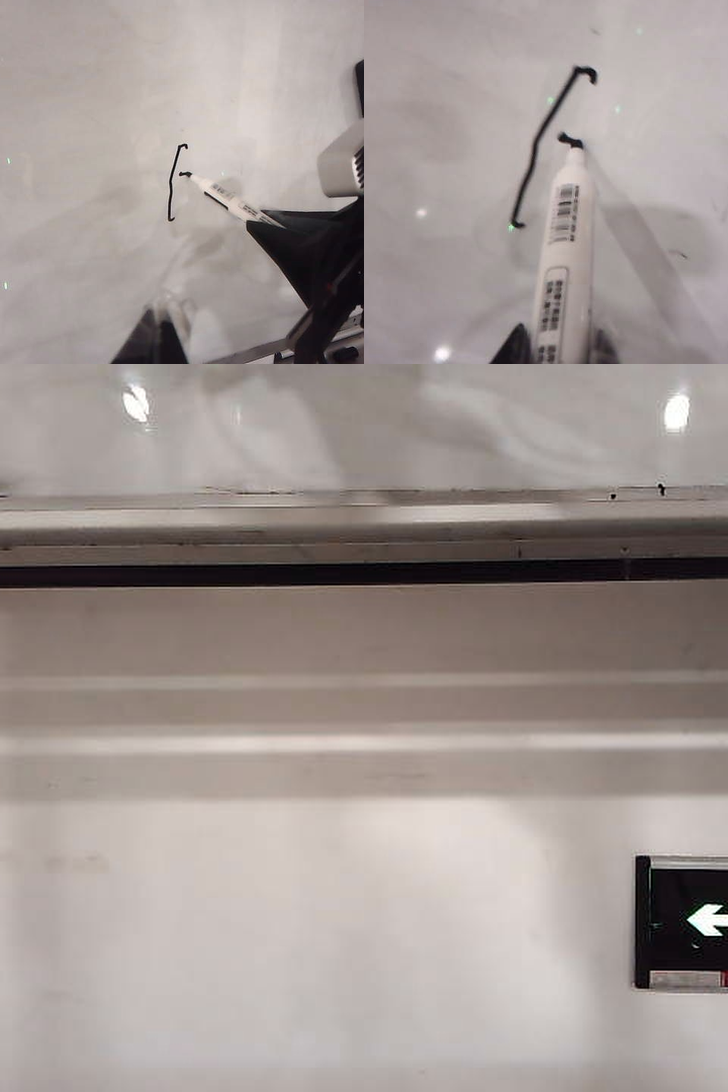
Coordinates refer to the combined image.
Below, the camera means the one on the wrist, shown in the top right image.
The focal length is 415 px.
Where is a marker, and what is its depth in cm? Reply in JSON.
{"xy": [563, 255], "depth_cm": 11.2}
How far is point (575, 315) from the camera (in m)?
0.099
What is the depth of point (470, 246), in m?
0.195
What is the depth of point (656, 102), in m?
0.149
